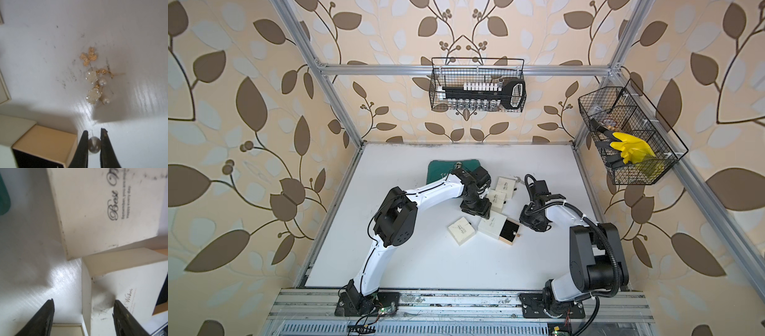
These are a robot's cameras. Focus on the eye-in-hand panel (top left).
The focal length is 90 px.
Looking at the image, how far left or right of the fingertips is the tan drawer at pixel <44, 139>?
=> For the fingers to line up with the tan drawer at pixel <44, 139>, the hand should shift 52 millimeters left.
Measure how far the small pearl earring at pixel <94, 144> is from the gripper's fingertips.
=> Measured at the fingertips, my distance to the small pearl earring at pixel <94, 144> is 10 millimeters.
